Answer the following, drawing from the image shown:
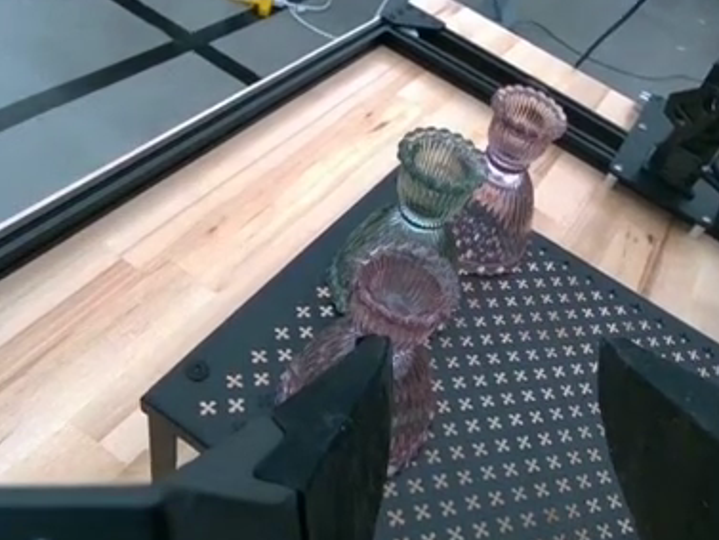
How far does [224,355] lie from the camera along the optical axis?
0.28 m

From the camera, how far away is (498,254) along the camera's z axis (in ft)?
1.09

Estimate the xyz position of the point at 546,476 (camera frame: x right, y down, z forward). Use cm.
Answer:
(8.5, 9.3, 27.1)

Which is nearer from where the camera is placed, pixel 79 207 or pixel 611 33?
pixel 79 207

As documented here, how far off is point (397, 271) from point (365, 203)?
15.3cm

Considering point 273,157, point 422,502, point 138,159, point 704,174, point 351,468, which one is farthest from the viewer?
point 704,174

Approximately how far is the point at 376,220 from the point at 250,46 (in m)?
2.09

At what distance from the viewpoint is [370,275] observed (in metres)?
0.21

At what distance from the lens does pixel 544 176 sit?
63.7cm

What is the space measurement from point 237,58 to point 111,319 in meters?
1.89

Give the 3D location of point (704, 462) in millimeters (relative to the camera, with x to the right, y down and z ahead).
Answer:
(40, 22, 67)

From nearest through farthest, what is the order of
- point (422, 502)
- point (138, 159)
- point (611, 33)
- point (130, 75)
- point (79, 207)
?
1. point (422, 502)
2. point (79, 207)
3. point (138, 159)
4. point (130, 75)
5. point (611, 33)

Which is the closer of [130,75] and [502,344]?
[502,344]

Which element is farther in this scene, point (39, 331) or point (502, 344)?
point (39, 331)

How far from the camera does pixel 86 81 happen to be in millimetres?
1921

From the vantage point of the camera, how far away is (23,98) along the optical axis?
181.8 centimetres

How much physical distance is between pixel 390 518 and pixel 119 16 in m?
2.28

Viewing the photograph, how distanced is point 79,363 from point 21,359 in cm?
3.2

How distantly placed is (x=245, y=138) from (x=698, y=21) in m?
3.60

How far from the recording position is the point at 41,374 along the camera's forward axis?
1.332 feet

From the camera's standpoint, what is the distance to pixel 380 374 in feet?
0.30

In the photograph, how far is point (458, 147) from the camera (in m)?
0.26

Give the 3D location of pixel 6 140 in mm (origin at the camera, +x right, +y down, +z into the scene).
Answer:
(-894, -334, 1705)
